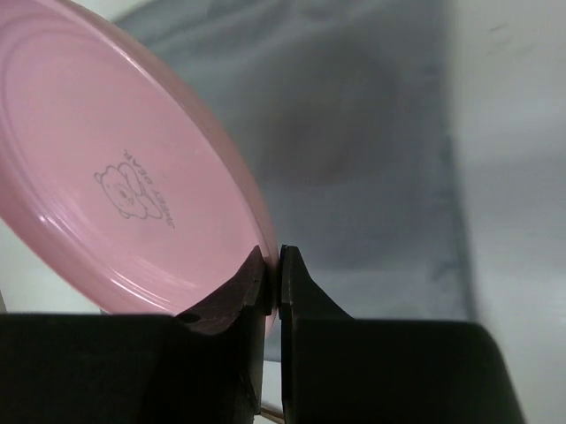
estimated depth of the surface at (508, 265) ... 243 mm
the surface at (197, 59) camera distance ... 315 mm
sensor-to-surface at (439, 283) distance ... 266 mm
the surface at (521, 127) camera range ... 222 mm
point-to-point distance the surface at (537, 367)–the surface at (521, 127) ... 173 mm
